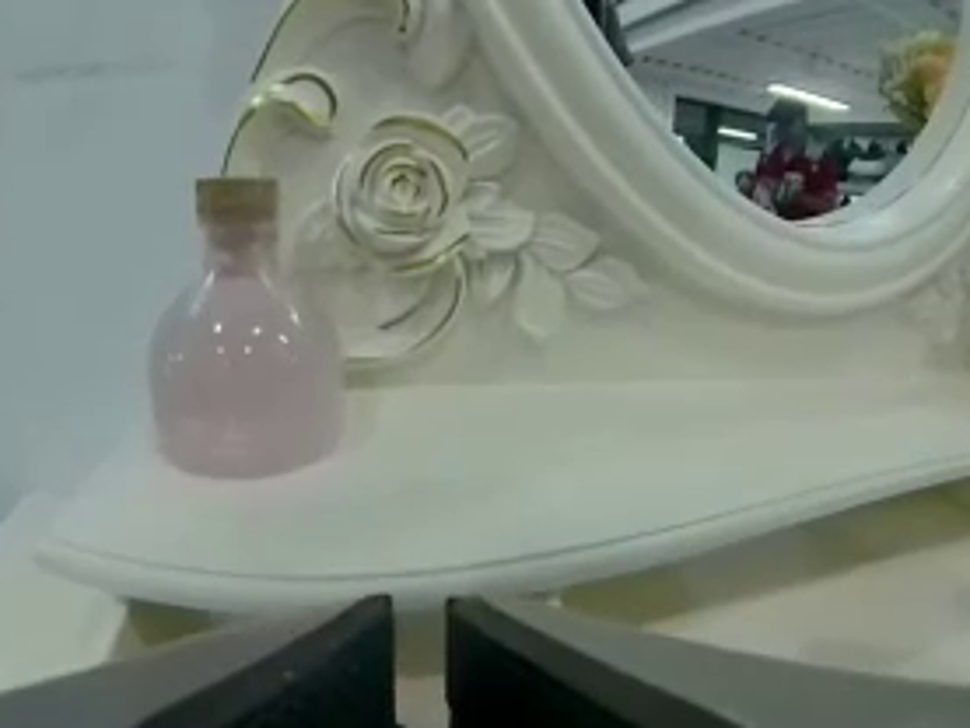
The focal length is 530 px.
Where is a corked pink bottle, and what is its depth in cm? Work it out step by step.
Pixel: (246, 372)
Opposite edges: (155, 327), (334, 327)
Span in pixels = 334 - 155 = 179 px
Real span: about 6.6 cm
Distance from the camera = focal length * real span / span in pixels = 530 * 6.6 / 179 = 19.5 cm
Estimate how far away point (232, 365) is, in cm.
17.8
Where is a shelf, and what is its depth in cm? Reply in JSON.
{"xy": [688, 481], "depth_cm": 19.0}
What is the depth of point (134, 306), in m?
0.273
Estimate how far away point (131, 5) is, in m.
0.226
